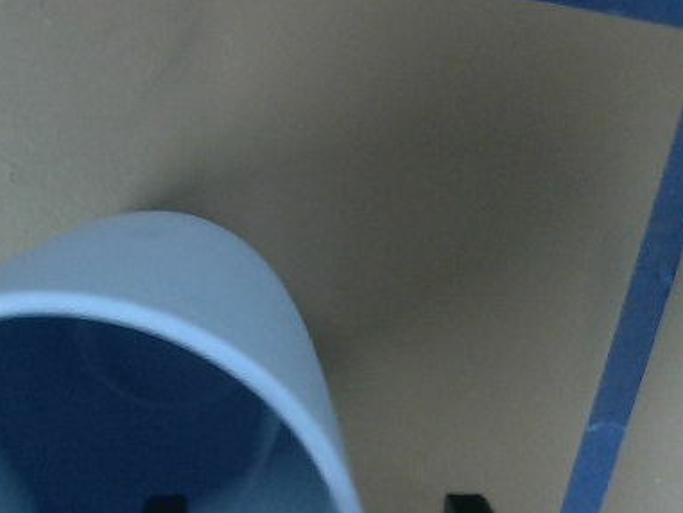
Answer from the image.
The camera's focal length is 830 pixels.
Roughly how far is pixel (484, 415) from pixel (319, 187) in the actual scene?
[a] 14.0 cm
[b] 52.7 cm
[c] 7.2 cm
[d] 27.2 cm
c

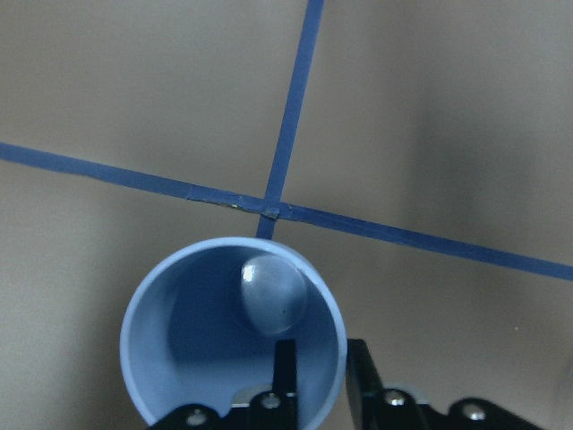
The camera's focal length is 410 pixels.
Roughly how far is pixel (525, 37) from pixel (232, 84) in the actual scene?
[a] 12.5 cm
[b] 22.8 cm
b

